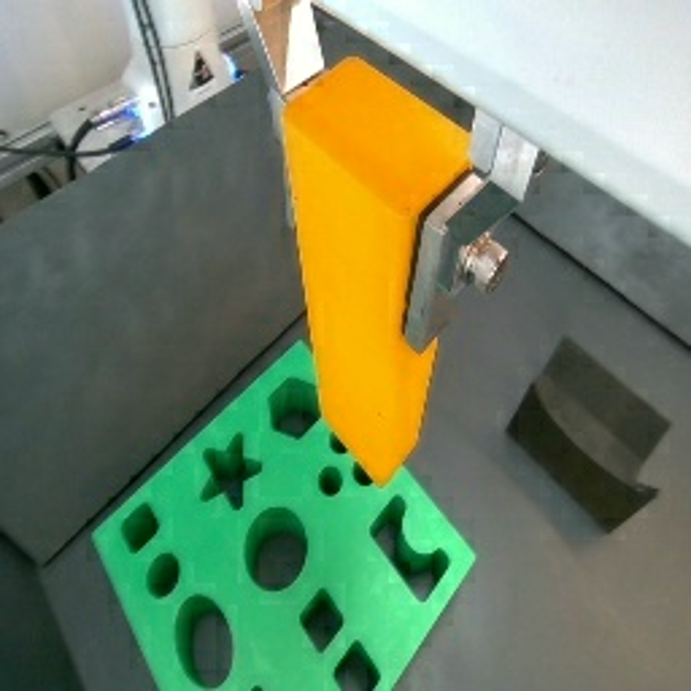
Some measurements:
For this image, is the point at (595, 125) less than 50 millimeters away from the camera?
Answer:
No
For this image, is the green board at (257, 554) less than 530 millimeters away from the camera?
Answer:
Yes
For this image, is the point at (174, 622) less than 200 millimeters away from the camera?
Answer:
No
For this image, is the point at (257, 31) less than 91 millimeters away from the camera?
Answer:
No
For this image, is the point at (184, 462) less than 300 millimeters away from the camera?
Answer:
No
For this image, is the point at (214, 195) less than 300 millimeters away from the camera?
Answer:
No
